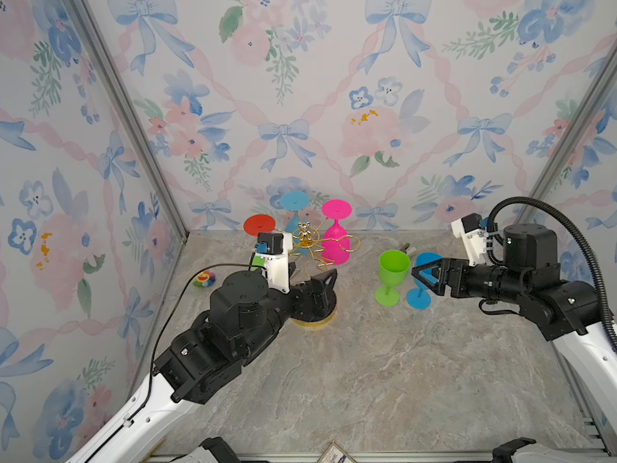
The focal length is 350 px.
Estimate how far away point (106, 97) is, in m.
0.859
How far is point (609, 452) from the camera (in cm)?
84.0
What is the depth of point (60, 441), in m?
0.702
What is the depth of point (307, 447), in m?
0.804
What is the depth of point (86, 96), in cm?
78.5
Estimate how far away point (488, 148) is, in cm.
102.1
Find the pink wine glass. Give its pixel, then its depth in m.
(336, 239), 0.809 m
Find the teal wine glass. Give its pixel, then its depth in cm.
(294, 202), 88.1 cm
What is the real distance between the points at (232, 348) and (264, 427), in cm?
48.8
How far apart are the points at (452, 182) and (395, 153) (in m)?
0.221
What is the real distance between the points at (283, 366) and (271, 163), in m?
0.601
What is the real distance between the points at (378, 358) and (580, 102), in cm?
85.9
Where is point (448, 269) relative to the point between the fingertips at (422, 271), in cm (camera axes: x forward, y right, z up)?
-9.5, 1.9, 0.5
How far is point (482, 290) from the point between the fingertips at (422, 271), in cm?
13.1
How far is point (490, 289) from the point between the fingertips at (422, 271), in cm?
14.4
